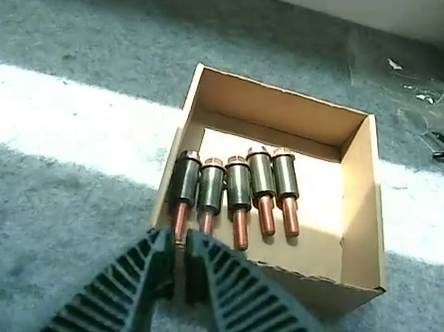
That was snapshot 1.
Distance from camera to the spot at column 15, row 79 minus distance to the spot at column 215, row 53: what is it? -78 mm
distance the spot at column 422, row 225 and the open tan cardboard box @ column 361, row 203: 79 mm
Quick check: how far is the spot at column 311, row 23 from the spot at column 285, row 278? 331 mm
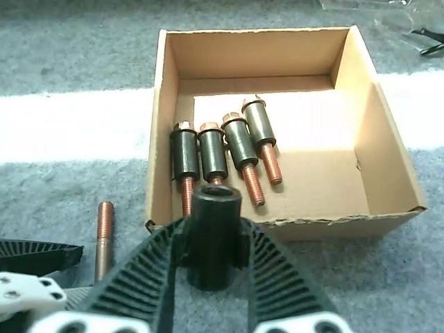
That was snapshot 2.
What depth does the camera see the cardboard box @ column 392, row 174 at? 195 mm
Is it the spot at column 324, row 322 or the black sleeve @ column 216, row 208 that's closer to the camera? the spot at column 324, row 322
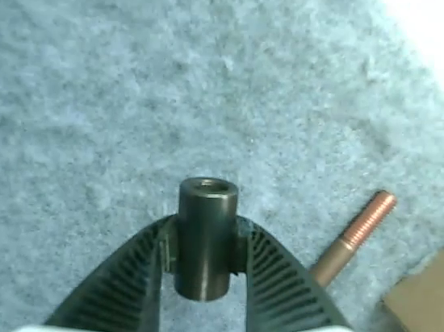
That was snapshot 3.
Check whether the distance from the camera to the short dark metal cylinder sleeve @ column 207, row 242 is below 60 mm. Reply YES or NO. NO
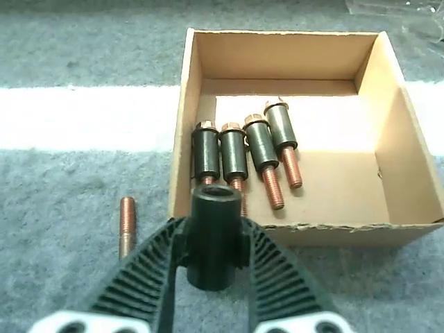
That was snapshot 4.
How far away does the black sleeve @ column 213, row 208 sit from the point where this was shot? 112 mm
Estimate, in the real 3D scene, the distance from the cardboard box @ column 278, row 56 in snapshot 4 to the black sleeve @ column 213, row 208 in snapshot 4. 186 mm
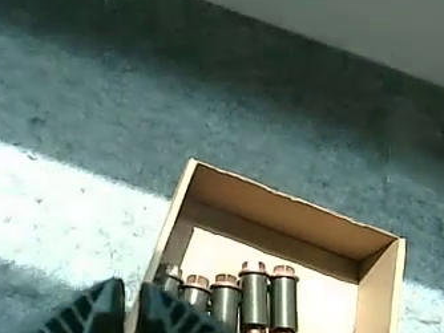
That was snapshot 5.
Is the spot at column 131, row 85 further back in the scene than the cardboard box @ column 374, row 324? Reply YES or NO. YES
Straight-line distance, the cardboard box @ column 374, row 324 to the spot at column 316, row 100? 203 mm
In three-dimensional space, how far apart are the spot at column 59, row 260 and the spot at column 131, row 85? 158 mm
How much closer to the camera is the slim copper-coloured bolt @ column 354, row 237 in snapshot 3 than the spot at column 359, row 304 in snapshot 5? 260 mm
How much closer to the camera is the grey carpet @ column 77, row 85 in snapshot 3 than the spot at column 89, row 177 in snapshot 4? 84 mm
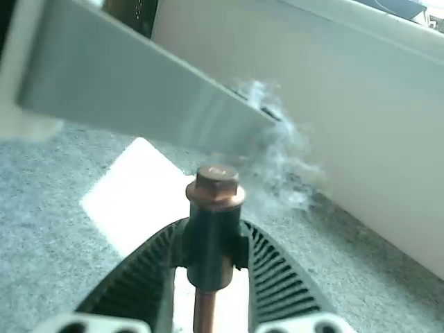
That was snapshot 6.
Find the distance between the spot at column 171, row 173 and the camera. 422 mm
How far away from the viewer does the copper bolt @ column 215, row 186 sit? 104 mm
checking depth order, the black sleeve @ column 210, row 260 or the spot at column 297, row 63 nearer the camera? the black sleeve @ column 210, row 260
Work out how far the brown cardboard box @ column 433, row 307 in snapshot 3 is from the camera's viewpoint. 147 mm
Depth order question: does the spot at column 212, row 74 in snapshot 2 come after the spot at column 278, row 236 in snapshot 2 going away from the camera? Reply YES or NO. YES
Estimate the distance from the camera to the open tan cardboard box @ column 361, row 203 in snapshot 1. 342 mm
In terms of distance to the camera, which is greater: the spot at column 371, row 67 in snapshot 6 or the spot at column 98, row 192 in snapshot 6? the spot at column 371, row 67 in snapshot 6
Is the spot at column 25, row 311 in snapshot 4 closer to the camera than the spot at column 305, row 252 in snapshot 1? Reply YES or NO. YES
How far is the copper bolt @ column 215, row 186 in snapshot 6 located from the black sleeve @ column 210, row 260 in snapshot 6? 28 mm
